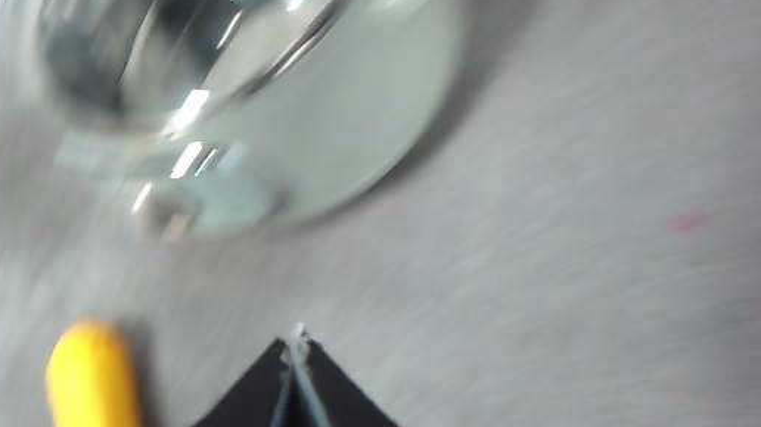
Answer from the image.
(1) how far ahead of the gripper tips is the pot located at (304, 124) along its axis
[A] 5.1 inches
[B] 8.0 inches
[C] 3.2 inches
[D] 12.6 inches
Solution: B
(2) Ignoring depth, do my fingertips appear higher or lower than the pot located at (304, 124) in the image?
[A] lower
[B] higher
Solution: A
